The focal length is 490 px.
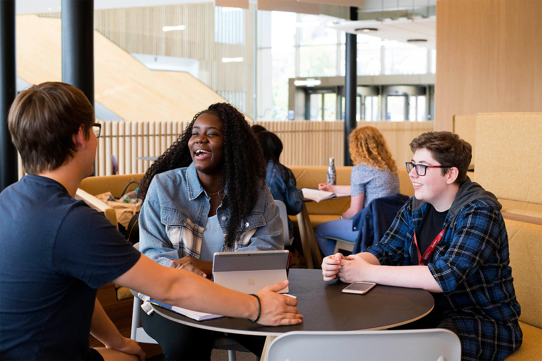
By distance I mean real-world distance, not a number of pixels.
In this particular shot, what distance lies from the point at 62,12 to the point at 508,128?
13.0 feet

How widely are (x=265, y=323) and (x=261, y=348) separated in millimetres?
705

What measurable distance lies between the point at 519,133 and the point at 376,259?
3.94ft

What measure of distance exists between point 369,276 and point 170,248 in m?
0.84

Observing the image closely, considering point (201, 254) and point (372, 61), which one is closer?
point (201, 254)

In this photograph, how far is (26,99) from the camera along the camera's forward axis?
3.99 feet

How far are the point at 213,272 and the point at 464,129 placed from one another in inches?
204

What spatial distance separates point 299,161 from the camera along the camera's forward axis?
37.9ft

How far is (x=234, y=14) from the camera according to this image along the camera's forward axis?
15.4 m

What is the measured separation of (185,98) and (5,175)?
874 centimetres

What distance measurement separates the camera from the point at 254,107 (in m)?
16.1

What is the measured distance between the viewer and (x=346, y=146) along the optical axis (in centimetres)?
1146

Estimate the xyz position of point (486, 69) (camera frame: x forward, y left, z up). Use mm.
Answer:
(7094, -3136, 1620)

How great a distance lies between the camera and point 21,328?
1183mm

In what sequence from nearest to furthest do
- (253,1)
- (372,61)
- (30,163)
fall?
(30,163) < (253,1) < (372,61)

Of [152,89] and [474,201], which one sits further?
[152,89]

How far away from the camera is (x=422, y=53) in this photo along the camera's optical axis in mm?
17562

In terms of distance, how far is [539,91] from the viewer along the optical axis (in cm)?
704

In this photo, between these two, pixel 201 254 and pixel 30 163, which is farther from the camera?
pixel 201 254

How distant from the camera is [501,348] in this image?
6.06ft

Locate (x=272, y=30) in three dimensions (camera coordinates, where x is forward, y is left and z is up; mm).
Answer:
(19875, -61, 6109)

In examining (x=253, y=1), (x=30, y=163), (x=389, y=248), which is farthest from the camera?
(x=253, y=1)

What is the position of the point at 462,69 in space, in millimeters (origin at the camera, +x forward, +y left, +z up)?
(7176, -2827, 1639)
